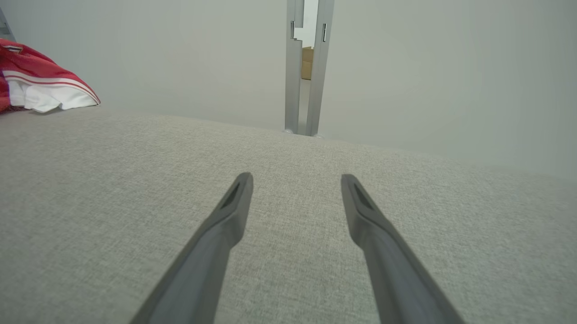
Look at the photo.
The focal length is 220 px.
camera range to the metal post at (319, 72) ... 53.8 cm
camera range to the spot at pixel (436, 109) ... 51.1 cm
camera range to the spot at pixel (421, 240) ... 15.3 cm
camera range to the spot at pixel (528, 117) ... 47.1 cm
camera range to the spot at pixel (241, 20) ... 52.4 cm
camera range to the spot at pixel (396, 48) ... 47.1 cm
